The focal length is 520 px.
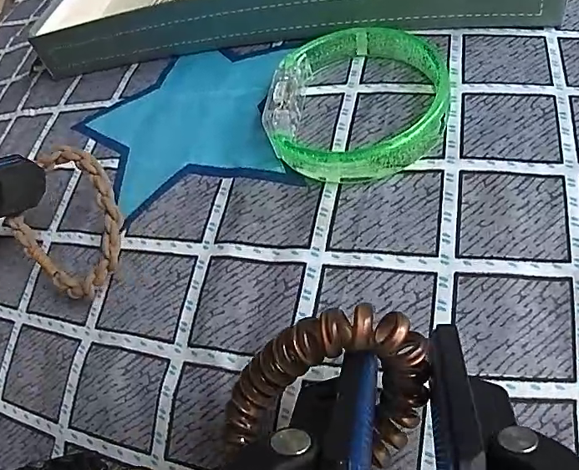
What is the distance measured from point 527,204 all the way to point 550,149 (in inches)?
1.04

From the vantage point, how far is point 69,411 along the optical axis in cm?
17.1

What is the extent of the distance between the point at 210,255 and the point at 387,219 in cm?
6.5

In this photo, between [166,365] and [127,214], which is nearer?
[166,365]

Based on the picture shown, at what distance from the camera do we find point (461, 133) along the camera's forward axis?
7.12 inches

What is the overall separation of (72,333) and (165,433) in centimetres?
6.0

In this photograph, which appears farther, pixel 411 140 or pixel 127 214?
pixel 127 214

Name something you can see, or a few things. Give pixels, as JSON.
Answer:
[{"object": "brown spiral hair tie", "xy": [311, 351]}]

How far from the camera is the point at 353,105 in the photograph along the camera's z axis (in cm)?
20.3

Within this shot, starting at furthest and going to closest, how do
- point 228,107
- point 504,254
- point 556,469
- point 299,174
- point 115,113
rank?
point 115,113 → point 228,107 → point 299,174 → point 504,254 → point 556,469

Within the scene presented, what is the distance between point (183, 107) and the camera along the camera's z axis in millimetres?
235

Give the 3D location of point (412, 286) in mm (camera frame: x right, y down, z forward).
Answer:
(38, 16, 157)

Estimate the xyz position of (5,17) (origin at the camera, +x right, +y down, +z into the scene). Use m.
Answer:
(-0.272, -0.189, 0.391)

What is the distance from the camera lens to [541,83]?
18.2cm

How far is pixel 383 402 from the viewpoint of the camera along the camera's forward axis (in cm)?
11.2

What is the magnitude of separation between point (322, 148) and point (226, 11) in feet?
0.29

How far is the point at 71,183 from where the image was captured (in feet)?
0.77

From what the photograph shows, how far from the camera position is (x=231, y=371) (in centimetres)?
16.1
